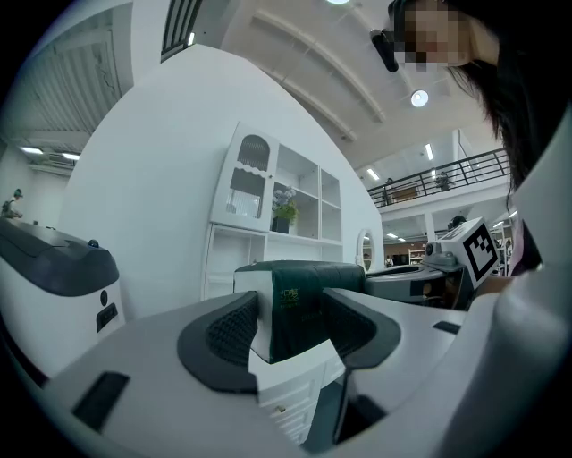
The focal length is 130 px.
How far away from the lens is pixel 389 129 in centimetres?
361.5

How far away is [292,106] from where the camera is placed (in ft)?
4.723

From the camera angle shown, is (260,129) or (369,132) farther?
(369,132)

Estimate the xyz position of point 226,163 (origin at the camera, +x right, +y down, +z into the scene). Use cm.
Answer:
(-30.6, -32.6, 61.7)

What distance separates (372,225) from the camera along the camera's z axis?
2.043 meters

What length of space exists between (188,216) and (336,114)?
5.572 m

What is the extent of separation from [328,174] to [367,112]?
498.6cm

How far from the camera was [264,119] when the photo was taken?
3.654 feet

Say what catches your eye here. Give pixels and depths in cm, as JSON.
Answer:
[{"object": "pack", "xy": [299, 294], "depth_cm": 10.5}]

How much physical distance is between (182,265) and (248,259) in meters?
0.398

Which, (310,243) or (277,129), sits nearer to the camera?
(310,243)

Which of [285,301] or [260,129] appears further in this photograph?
[260,129]

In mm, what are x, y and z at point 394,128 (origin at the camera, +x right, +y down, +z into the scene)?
(3927, -3602, 3462)

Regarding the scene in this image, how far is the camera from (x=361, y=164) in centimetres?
492.2

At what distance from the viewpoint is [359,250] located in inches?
63.05

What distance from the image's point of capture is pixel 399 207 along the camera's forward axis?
318.9cm

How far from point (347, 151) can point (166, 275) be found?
6.615m

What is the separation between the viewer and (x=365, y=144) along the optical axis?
176.69 inches
